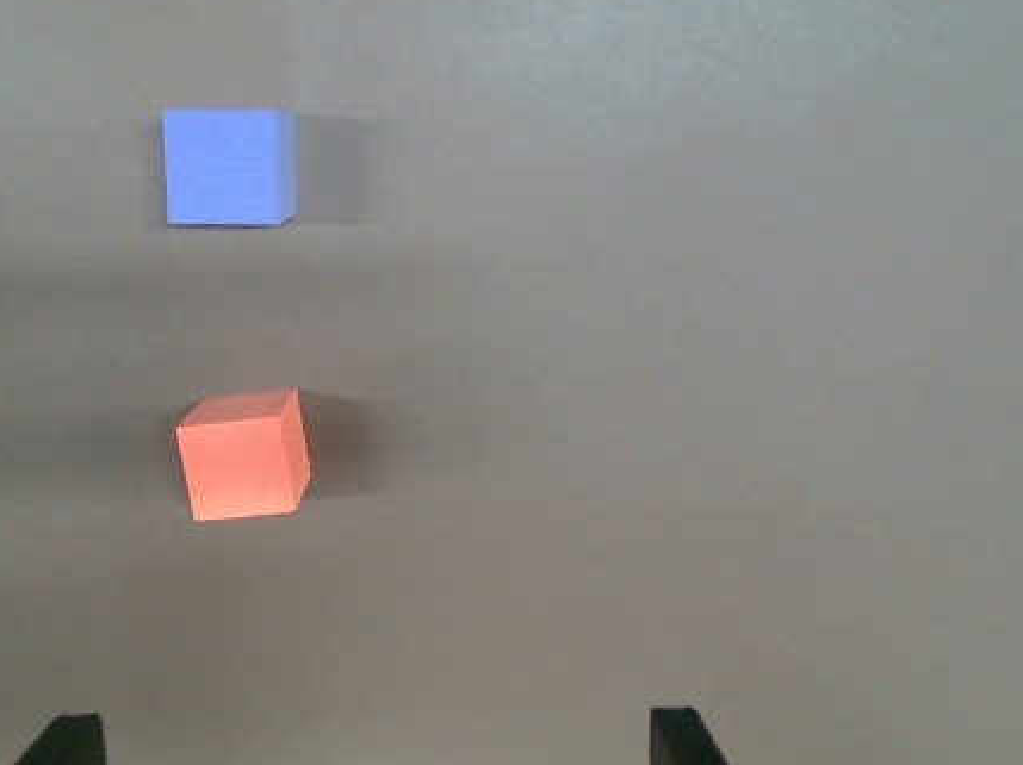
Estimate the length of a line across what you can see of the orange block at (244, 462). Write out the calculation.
Real span: about 7.4 cm
Endpoints: (238, 397), (250, 516)
Apparent span = sqrt((250 - 238)^2 + (516 - 397)^2) = 120 px
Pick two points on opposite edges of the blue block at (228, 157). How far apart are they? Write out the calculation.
Real span: about 6.2 cm
Endpoints: (228, 110), (228, 225)
Apparent span = 225 - 110 = 115 px
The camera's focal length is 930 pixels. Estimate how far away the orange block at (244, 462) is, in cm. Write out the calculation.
Depth = focal length * real span / apparent span = 930 * 7.4 / 120 = 57.4 cm
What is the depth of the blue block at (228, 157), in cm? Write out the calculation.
Depth = focal length * real span / apparent span = 930 * 6.2 / 115 = 50.1 cm
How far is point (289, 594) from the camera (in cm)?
64.8
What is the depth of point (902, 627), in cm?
64.1
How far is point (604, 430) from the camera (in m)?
0.60
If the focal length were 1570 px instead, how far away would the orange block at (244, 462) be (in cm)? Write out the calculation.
Depth = focal length * real span / apparent span = 1570 * 7.4 / 120 = 96.8 cm
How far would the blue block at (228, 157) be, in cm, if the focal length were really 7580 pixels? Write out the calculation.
Depth = focal length * real span / apparent span = 7580 * 6.2 / 115 = 408.7 cm
